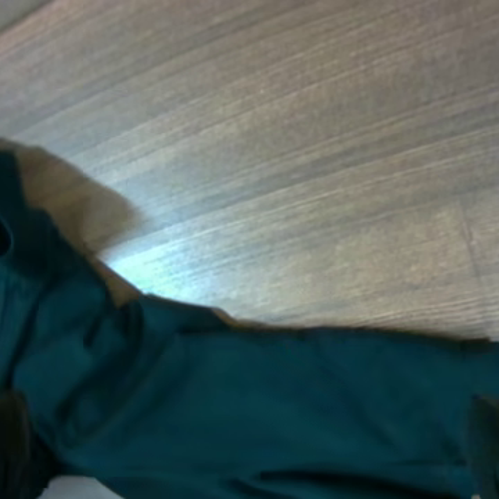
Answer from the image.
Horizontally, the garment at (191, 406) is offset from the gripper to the left.
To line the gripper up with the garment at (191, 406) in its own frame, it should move 5.6 cm to the left and 20.9 cm down.
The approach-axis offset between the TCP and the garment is 21.8 cm.
